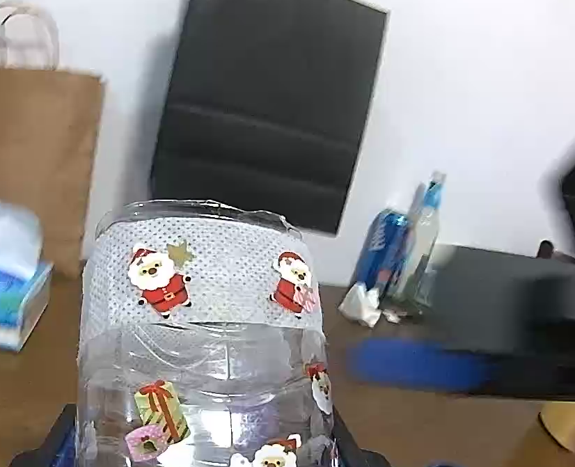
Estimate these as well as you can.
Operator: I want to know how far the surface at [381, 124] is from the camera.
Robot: Approximately 0.721 metres.
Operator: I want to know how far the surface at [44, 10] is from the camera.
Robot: Approximately 0.436 metres.
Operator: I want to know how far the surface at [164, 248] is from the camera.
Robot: Approximately 0.088 metres.
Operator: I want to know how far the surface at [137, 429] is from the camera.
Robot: Approximately 0.070 metres.
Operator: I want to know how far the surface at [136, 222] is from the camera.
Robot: Approximately 0.091 metres.
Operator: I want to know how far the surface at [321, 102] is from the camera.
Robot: Approximately 0.514 metres.
